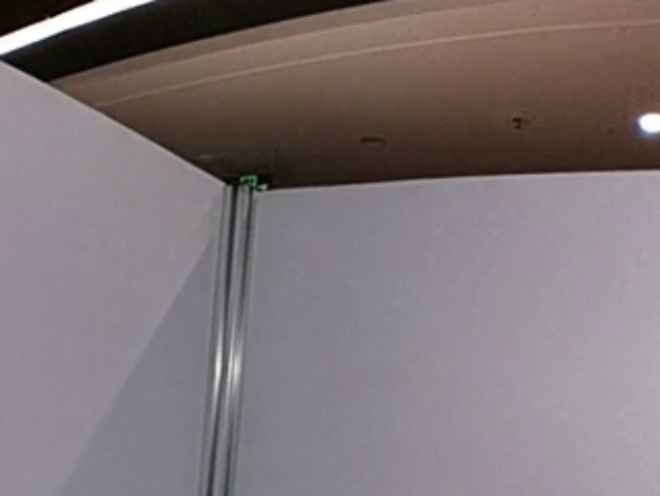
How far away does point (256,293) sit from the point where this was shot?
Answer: The camera is 33.3 inches from point (256,293).
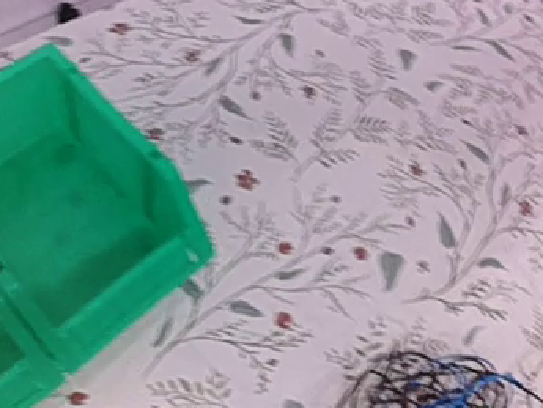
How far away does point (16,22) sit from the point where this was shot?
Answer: The camera is 18.1 inches from point (16,22).
